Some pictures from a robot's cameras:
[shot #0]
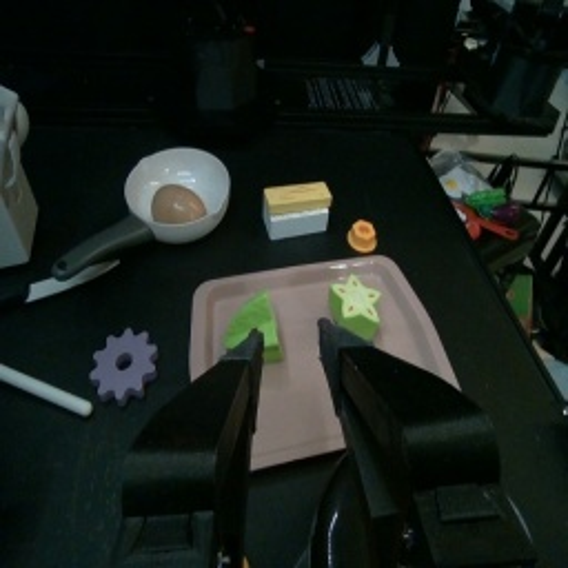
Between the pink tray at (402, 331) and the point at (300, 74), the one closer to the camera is the pink tray at (402, 331).
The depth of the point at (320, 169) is 19.2 inches.
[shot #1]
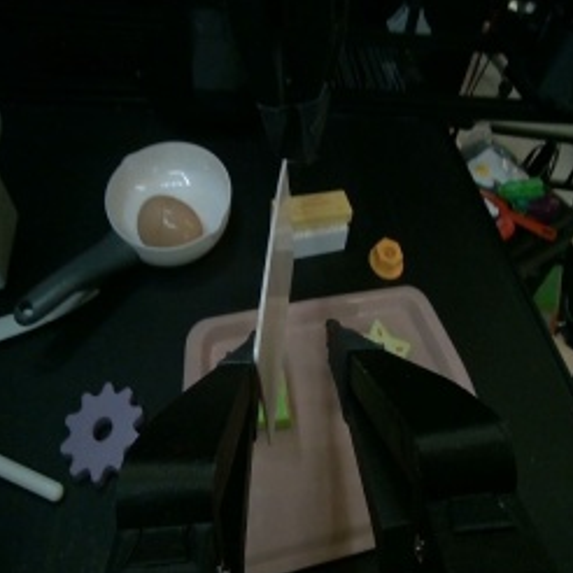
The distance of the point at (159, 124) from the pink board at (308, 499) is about 14.6 inches.
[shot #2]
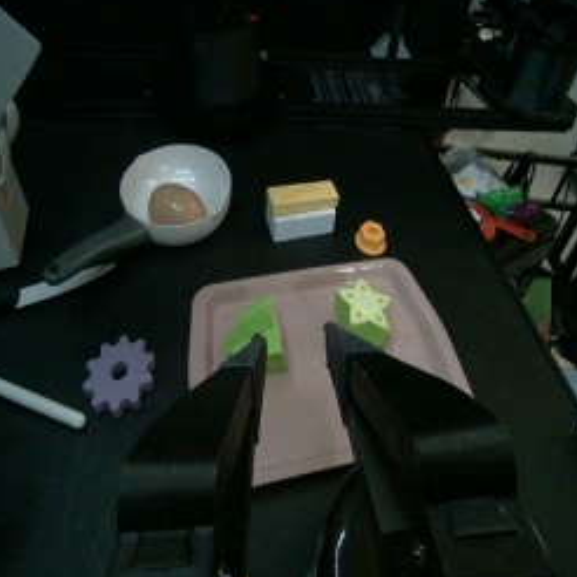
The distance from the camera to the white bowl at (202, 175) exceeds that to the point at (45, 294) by 4.1 inches.
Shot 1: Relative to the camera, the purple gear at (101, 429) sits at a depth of 10.7 inches.
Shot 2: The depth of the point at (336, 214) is 17.2 inches.
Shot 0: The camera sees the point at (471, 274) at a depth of 15.6 inches.
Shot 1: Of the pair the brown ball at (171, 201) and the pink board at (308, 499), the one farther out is the brown ball.
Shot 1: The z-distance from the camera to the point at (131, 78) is 18.7 inches.
